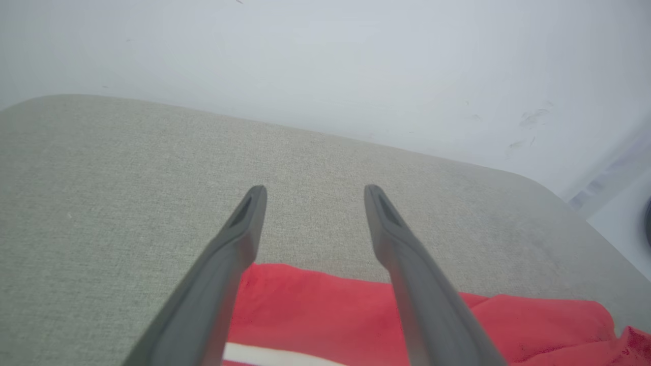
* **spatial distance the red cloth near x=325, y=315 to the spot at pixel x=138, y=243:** 171 mm
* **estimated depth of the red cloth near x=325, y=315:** 195 mm
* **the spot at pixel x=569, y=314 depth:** 260 mm
